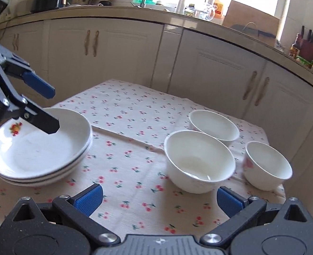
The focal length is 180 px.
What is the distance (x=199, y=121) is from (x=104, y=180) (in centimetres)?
23.6

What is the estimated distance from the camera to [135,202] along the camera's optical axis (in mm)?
215

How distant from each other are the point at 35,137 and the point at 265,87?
0.80 meters

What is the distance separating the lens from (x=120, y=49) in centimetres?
78.6

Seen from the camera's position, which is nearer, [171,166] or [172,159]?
[171,166]

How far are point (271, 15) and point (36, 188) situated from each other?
137.7 cm

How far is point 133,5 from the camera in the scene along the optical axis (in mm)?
980

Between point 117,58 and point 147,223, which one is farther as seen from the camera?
point 117,58

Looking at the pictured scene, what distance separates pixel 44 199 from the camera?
0.18m

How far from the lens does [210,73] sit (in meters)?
0.71

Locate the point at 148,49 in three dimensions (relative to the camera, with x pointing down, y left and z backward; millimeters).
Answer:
(-354, 36, -750)

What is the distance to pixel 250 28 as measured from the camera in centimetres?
84.8

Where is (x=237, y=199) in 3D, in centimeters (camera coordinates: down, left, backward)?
(4.3, -5.0, -9.4)

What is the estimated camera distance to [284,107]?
2.115 feet

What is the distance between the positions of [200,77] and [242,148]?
445 mm

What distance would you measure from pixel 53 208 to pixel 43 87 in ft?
0.62

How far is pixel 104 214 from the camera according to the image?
187 mm

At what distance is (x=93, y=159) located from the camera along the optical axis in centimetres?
26.9

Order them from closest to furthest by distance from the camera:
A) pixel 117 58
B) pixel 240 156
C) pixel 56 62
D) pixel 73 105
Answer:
pixel 240 156 → pixel 73 105 → pixel 117 58 → pixel 56 62

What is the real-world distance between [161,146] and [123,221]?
16.4 centimetres

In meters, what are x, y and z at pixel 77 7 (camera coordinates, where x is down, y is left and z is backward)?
(-0.629, 0.405, -0.693)

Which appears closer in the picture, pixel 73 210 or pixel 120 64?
pixel 73 210

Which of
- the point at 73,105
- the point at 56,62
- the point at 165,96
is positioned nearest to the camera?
the point at 73,105
